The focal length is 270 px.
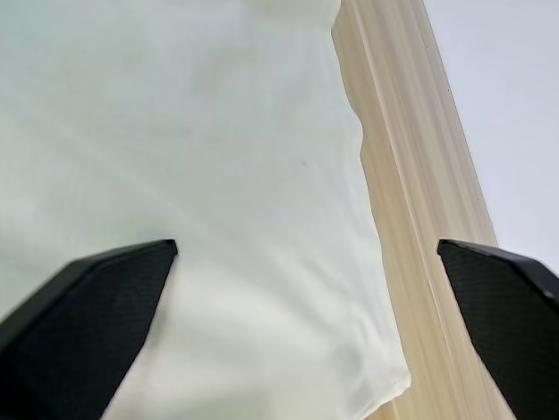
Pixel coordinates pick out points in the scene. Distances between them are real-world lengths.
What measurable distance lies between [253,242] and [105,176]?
0.063 metres

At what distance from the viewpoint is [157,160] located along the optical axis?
10.7 centimetres

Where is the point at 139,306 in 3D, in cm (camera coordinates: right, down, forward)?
(-3.9, 2.7, 7.5)

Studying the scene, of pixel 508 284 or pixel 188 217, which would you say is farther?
pixel 188 217

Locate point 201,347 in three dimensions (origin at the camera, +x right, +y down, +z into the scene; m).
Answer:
(-0.028, 0.050, 0.095)

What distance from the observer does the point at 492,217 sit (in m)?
0.511

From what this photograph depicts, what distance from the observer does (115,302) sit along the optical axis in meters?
0.066

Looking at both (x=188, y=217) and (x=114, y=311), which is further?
(x=188, y=217)

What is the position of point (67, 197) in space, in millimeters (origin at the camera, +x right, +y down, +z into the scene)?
(-66, -4, 85)

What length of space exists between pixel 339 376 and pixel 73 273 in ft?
0.447

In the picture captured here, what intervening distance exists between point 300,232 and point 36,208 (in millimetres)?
112

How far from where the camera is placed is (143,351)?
3.34 inches

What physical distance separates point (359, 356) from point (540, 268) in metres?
0.125

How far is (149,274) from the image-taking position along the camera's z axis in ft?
0.261

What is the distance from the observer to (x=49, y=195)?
8.3cm

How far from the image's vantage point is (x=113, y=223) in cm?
9.1

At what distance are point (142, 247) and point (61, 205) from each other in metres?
0.030

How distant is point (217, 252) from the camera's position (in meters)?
0.111

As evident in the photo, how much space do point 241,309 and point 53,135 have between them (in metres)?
0.088

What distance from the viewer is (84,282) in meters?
0.058
